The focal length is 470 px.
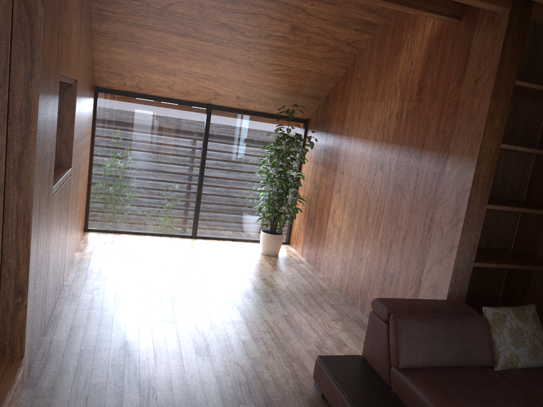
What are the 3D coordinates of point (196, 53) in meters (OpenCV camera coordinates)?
(-0.77, -1.43, 4.40)

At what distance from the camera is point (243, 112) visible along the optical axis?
536 cm

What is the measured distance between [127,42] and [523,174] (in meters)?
3.49

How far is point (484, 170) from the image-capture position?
2.85m

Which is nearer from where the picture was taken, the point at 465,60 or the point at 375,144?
the point at 465,60

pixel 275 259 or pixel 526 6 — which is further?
pixel 275 259

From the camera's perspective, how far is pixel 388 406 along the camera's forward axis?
7.58 ft

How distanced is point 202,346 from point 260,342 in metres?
0.40

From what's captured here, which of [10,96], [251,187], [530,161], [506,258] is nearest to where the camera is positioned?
[10,96]

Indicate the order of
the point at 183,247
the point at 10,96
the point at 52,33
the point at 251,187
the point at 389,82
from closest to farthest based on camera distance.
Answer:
the point at 10,96 → the point at 52,33 → the point at 389,82 → the point at 183,247 → the point at 251,187

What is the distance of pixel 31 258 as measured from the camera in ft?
7.36

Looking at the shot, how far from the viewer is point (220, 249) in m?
5.22

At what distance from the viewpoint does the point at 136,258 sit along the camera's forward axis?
4.50m

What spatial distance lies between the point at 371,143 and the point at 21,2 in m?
2.84

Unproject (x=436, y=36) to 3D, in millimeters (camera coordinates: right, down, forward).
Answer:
(1112, -1196, 3319)

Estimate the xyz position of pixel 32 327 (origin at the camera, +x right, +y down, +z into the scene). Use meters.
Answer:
(-1.28, 0.63, 2.45)

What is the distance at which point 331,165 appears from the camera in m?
4.86

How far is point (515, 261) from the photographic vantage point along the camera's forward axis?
3.19 m

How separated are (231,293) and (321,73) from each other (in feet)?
7.76

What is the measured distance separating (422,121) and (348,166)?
3.82 ft

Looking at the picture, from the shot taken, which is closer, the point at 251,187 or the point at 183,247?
the point at 183,247

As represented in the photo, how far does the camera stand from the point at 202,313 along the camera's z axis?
11.5 feet

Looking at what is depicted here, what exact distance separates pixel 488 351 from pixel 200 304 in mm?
2051
